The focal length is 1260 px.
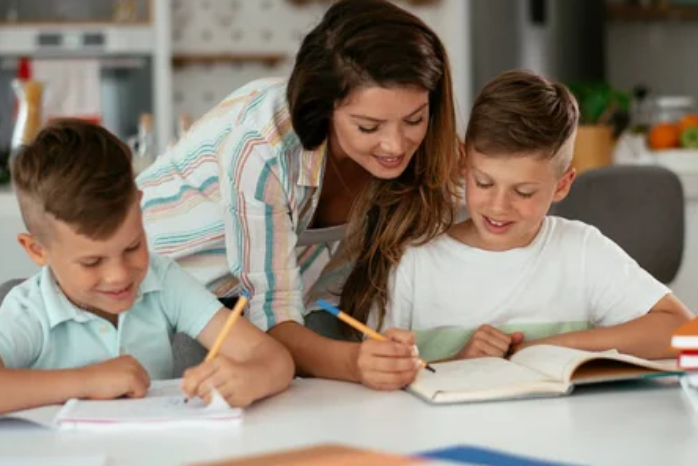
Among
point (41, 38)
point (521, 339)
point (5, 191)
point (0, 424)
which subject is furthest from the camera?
point (41, 38)

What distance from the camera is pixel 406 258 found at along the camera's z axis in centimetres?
190

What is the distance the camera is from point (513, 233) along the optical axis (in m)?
1.89

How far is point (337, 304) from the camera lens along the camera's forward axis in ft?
6.54

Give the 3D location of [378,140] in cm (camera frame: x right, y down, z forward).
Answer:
(4, -12, 172)

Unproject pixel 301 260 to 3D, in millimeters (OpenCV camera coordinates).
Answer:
(-78, 45, 2054)

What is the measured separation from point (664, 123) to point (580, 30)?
2.24m

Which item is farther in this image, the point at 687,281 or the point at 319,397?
the point at 687,281

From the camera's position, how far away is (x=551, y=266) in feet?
6.16

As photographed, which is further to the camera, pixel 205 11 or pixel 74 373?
pixel 205 11

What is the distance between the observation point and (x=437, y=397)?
1.35 meters

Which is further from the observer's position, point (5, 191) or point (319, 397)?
point (5, 191)

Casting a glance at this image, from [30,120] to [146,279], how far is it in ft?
7.38

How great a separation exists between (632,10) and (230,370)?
578cm

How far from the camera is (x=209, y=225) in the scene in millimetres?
1969

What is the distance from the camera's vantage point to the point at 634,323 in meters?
1.71

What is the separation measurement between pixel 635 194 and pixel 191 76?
339cm

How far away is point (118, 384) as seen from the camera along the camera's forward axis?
1.37 meters

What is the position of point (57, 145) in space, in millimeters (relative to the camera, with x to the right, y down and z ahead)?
(-346, -104, 1515)

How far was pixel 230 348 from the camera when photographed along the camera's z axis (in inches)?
61.1

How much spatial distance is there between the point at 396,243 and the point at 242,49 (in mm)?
4350

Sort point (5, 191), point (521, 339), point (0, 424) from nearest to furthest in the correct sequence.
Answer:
point (0, 424), point (521, 339), point (5, 191)

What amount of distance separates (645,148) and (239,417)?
3.05 m
